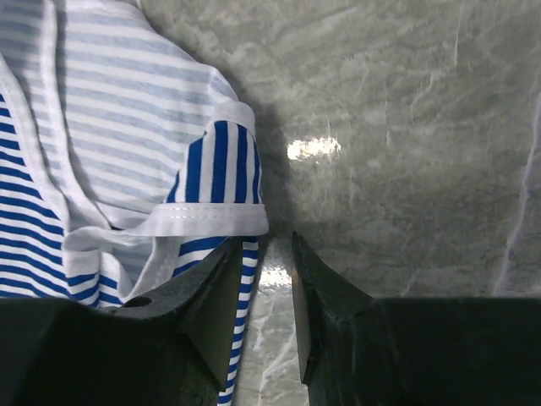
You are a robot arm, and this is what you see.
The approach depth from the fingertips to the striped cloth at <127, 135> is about 6 centimeters.
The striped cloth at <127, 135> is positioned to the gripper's left.
